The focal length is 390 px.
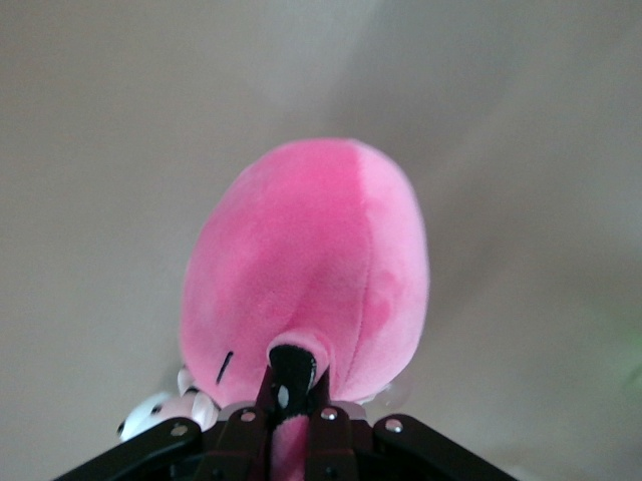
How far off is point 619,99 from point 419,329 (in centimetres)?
41.7

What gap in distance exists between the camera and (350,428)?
0.112 meters

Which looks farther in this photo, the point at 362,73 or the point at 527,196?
the point at 527,196

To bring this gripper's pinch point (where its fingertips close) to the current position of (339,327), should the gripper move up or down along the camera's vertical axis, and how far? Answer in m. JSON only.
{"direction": "up", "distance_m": 0.025}

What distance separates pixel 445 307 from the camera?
530mm

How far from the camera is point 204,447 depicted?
10.8 cm

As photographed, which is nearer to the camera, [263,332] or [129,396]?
[263,332]

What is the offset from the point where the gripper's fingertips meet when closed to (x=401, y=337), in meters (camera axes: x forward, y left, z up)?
(0.006, -0.045, 0.018)

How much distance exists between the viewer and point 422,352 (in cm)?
55.9

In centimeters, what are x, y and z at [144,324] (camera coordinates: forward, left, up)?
(54.4, 25.2, -11.6)

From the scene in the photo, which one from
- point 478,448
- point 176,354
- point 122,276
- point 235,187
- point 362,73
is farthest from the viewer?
point 478,448

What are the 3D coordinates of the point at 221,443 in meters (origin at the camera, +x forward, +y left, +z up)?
(0.100, 0.027, -0.052)

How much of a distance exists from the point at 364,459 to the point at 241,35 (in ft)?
1.356

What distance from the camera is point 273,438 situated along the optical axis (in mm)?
122

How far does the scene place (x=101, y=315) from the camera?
53.9 centimetres

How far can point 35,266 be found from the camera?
50.8 cm

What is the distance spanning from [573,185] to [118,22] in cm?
53.8

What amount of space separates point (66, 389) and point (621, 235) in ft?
2.674

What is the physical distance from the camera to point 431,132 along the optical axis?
437 mm

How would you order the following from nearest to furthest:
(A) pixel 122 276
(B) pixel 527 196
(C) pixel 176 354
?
(B) pixel 527 196 < (A) pixel 122 276 < (C) pixel 176 354

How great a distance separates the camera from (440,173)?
0.456m

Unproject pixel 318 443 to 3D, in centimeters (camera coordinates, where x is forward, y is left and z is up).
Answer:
(9.8, 0.1, -5.1)

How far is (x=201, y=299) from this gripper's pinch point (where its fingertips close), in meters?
0.057

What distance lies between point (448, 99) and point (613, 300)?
0.362 metres

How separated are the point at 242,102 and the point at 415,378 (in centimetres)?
45.1

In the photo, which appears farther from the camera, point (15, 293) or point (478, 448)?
point (478, 448)

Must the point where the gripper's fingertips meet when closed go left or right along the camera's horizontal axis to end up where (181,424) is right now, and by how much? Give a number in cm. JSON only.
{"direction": "left", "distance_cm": 3.0}
